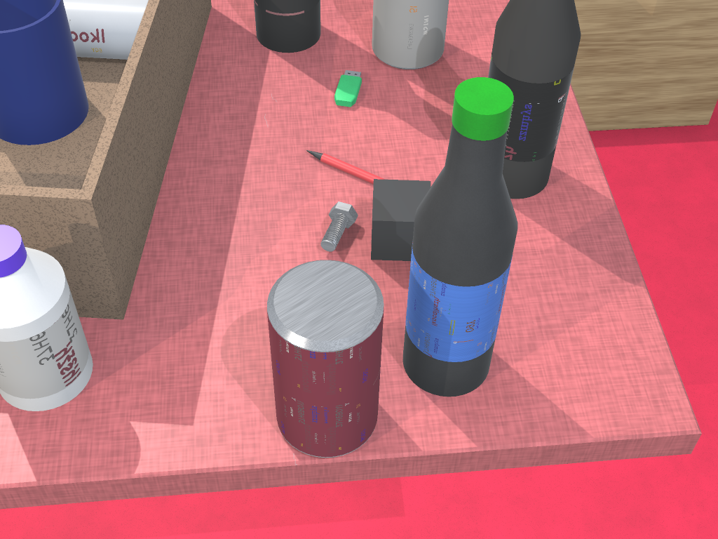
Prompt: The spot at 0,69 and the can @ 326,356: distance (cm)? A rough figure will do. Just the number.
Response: 39

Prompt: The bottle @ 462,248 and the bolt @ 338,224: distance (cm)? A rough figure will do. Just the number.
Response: 20

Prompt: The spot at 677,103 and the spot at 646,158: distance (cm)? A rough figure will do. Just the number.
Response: 13

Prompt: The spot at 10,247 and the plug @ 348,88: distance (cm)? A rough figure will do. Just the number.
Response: 37

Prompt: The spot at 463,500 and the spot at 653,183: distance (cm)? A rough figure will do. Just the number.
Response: 80

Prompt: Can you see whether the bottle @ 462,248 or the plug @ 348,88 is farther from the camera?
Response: plug

